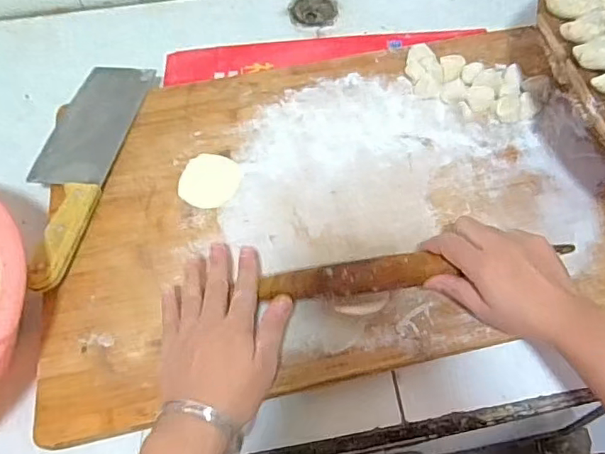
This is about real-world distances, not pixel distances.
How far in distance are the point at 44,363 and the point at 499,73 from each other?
1.710 feet

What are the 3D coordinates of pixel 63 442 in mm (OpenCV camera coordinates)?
(-183, 167, 425)

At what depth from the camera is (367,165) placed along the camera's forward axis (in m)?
0.528

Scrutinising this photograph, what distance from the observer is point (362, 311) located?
1.463 ft

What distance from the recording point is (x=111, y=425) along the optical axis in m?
0.426

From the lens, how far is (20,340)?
47.2cm

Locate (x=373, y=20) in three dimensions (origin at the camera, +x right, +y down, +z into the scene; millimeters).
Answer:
(95, -272, 695)

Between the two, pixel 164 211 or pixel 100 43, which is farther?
pixel 100 43

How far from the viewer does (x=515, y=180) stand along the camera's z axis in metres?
0.505

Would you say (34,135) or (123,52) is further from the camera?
(123,52)

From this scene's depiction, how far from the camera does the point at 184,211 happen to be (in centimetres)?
52.3

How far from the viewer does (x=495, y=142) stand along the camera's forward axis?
1.749 ft

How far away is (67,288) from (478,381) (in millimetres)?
369

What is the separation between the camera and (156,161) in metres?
0.557

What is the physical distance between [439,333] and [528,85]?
299 millimetres

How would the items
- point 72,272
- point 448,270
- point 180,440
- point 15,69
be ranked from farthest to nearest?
point 15,69
point 72,272
point 448,270
point 180,440

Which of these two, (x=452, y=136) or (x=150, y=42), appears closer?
(x=452, y=136)

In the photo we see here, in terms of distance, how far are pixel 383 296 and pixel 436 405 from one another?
10.1 cm

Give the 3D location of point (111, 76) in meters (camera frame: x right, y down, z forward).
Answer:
(-0.215, -0.172, 0.634)

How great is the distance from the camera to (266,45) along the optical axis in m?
0.675

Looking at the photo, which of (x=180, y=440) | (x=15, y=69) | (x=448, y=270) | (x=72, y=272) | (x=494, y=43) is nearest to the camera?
(x=180, y=440)

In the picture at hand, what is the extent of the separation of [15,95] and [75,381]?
1.264 feet

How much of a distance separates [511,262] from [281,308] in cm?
17.7
